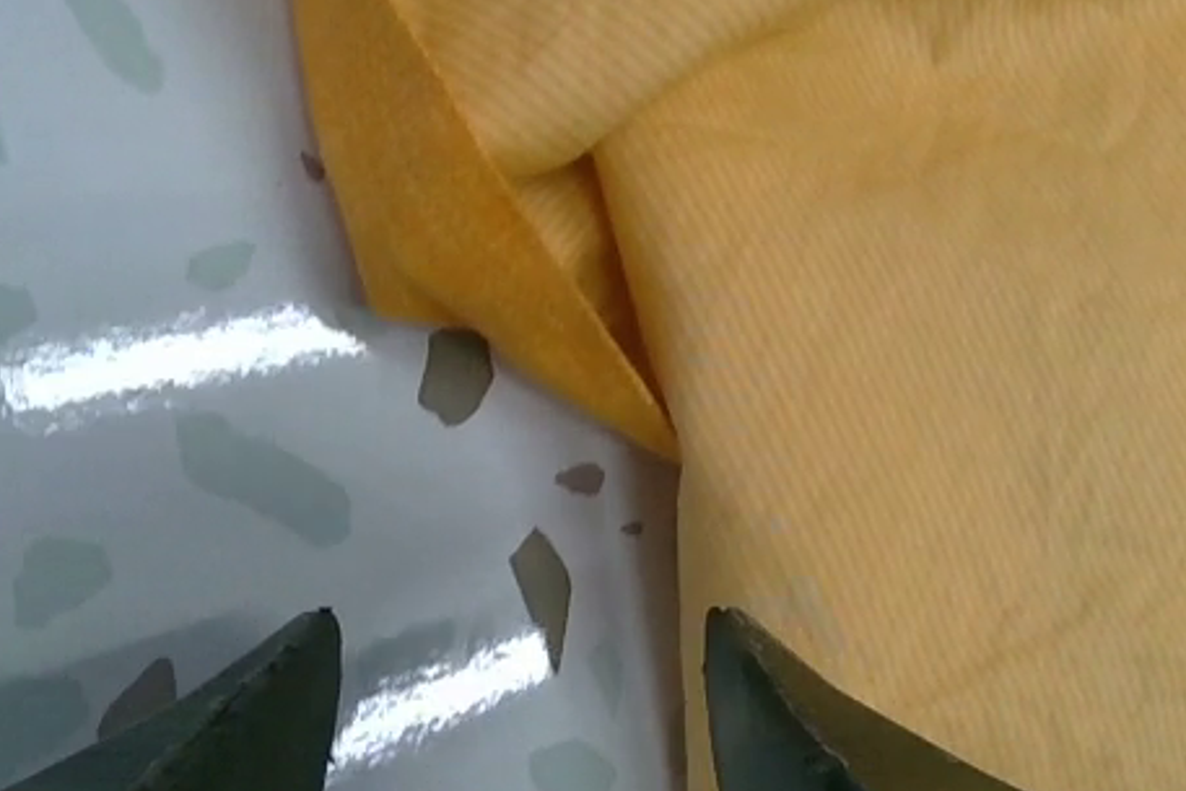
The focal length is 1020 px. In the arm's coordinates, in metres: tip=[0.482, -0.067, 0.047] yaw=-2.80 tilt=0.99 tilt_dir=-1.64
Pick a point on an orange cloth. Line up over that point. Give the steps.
Orange cloth: pixel (930, 177)
Where the gripper would land: (428, 603)
Gap right in the picture ~ 0.080 m
Gap up in the picture ~ 0.079 m
Picture right, in the arm's axes = (cos(yaw), sin(yaw)) = (cos(-2.80), sin(-2.80)) = (-0.942, -0.335)
Picture up, in the arm's axes = (-sin(yaw), cos(yaw)) = (0.335, -0.942)
Move = gap right * picture right + gap up * picture up = 0.080 * (-0.942, -0.335) + 0.079 * (0.335, -0.942) = (-0.049, -0.101) m
New position = tip + move = (0.482, -0.067) + (-0.049, -0.101) = (0.433, -0.168) m
Distance to move = sqrt((-0.049)**2 + (-0.101)**2) = 0.112 m
Lined up to begin with (within 0.02 m)? 0.112 >= 0.02, so no
